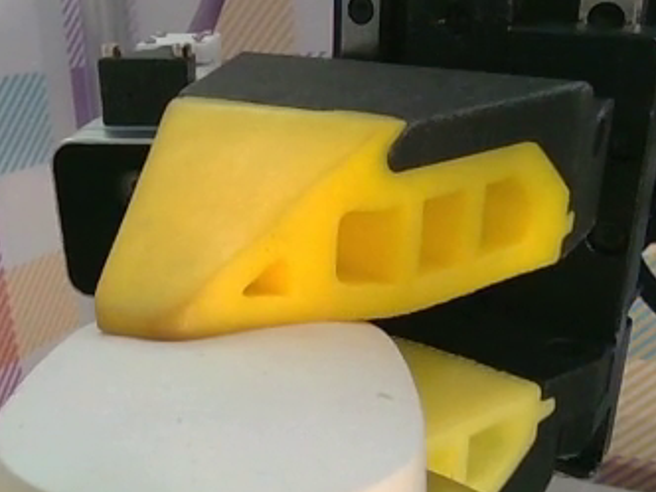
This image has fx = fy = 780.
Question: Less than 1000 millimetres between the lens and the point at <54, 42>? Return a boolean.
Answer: True

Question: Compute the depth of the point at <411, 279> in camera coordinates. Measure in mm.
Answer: 99

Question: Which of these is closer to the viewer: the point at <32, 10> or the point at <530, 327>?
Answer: point at <530, 327>

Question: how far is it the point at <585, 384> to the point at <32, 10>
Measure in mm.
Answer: 699

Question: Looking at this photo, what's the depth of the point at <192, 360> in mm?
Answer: 80

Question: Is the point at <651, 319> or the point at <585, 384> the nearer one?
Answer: point at <585, 384>

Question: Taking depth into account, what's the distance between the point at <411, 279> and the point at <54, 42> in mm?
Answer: 723

